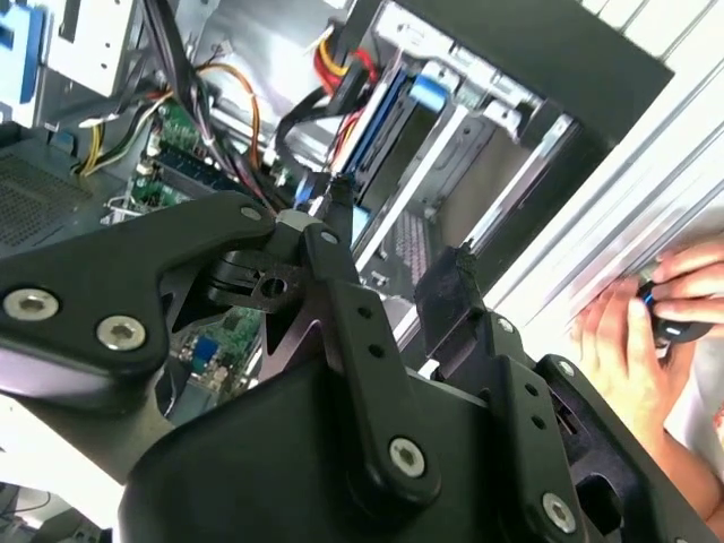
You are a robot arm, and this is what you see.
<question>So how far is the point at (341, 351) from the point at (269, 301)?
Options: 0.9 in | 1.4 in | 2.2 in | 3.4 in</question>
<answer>1.4 in</answer>
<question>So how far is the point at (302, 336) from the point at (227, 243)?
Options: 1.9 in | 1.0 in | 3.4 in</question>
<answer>1.0 in</answer>
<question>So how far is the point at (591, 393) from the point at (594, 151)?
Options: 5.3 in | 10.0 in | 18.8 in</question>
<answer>5.3 in</answer>
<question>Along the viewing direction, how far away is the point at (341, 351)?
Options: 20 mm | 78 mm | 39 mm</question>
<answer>78 mm</answer>
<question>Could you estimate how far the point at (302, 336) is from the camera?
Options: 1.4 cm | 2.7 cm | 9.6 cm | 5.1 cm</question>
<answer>9.6 cm</answer>
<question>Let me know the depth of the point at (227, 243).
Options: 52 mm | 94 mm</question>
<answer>94 mm</answer>
